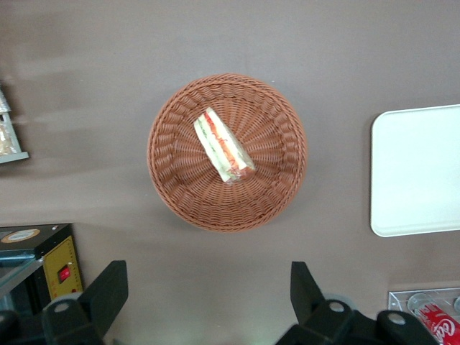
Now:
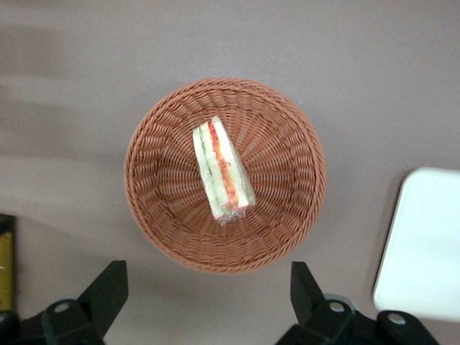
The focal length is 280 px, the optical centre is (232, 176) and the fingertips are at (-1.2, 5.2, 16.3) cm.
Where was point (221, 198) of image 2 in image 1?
[225, 165]
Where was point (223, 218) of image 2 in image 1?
[230, 180]
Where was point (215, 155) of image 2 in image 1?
[215, 136]
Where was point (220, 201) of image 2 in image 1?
[225, 168]
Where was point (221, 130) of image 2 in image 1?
[215, 117]
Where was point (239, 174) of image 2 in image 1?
[236, 146]
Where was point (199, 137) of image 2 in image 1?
[199, 126]
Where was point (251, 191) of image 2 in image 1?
[249, 159]
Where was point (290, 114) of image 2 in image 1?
[265, 92]
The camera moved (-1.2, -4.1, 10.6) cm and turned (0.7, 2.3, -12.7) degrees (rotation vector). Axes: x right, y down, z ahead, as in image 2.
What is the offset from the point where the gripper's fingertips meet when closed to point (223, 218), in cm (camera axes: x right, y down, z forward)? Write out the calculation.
In image 1: (230, 180)
Lens distortion: small
Corrected for the turn = (230, 180) rotated by (-0.7, -2.3, 12.7) degrees = (218, 182)
Disparity in y = 182 − 218 = -36 px
Pixels from centre = 182 − 176 = 6 px
Depth = (focal length × move down − pixels from centre × move ahead) ÷ disparity = (280 × (-4.1) − 6 × 10.6) ÷ (-36) = (-1148 − 63.6) ÷ (-36) = -1211.6 ÷ (-36) = 33.7 cm
Right of the camera = (x − centre x) × depth ÷ focal length = (223 − 232) × 33.7 ÷ 280 = -1.1 cm
Down from the camera = (y − centre y) × depth ÷ focal length = (218 − 176) × 33.7 ÷ 280 = 5.1 cm
From the fingertips = (right, down, depth) − fingertips = (-1.1, 5.1, 33.7) − (-1.2, 5.2, 16.3) = (0.1, -0.1, 17.4) cm
Between the fingers? no
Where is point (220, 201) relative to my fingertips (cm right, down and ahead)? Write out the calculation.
In image 1: (225, 168)
Lens distortion: small
Corrected for the turn = (225, 168) rotated by (-0.7, -2.3, 12.7) degrees = (215, 169)
Disparity in y = 169 − 201 = -32 px
Pixels from centre = 169 − 176 = -7 px
Depth = (focal length × move down − pixels from centre × move ahead) ÷ disparity = (280 × (-4.1) − (-7) × 10.6) ÷ (-32) = (-1148 − (-74.2)) ÷ (-32) = -1073.8 ÷ (-32) = 33.6 cm
Right of the camera = (x − centre x) × depth ÷ focal length = (220 − 232) × 33.6 ÷ 280 = -1.4 cm
Down from the camera = (y − centre y) × depth ÷ focal length = (201 − 176) × 33.6 ÷ 280 = 3.0 cm
From the fingertips = (right, down, depth) − fingertips = (-1.4, 3.0, 33.6) − (-1.2, 5.2, 16.3) = (-0.2, -2.2, 17.3) cm
Between the fingers? no
